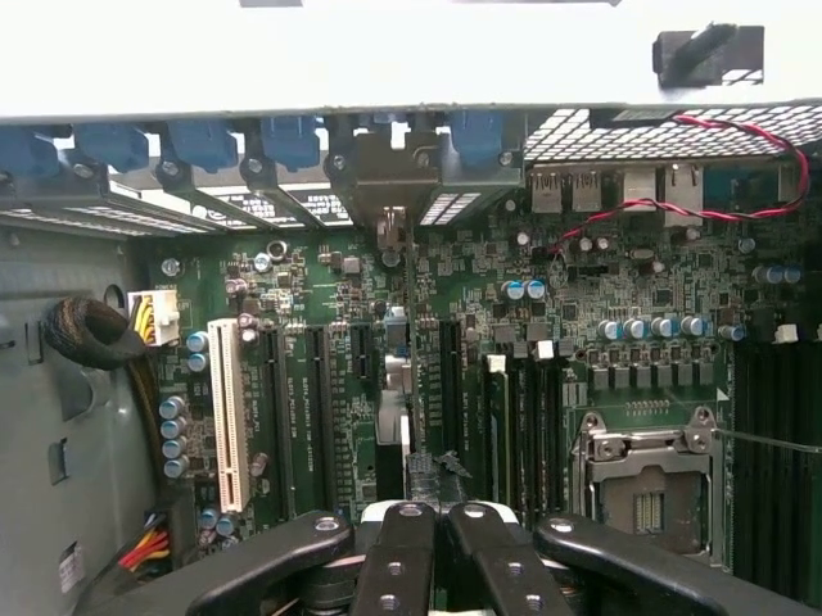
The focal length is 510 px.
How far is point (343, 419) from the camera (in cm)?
23.7
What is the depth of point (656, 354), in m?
0.241
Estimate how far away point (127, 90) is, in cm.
8.0
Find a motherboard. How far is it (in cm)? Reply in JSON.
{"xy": [569, 375], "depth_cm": 24.0}
